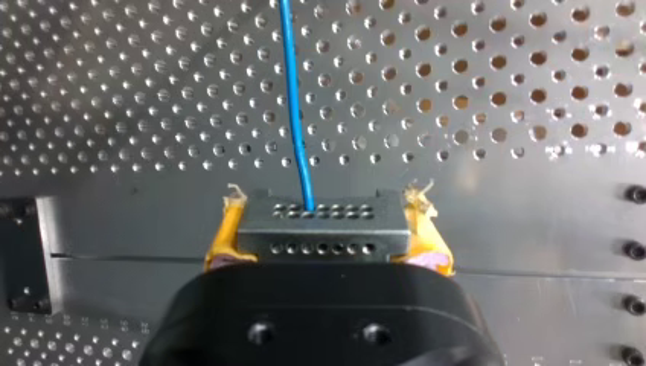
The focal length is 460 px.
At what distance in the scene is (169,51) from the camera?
0.340m

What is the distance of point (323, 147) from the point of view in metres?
0.316

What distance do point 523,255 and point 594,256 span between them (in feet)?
0.126

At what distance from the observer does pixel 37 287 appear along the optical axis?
0.386 metres

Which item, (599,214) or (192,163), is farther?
(192,163)

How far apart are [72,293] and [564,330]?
37.0cm

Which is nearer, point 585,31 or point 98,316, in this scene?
point 585,31

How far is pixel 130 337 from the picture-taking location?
36.9cm

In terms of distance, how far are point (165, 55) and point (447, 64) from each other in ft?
0.664

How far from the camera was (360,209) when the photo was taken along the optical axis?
118 mm

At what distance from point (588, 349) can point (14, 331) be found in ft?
1.479

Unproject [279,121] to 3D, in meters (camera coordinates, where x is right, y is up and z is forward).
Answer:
(-0.031, 0.051, 0.316)

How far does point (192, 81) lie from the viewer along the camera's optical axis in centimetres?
33.4

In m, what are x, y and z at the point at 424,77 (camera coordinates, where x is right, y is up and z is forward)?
(0.062, 0.074, 0.286)

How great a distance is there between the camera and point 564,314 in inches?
10.99

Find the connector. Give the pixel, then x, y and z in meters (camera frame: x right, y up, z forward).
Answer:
[320, 221], at (-0.001, -0.006, 0.112)

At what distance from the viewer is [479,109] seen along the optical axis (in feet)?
0.917
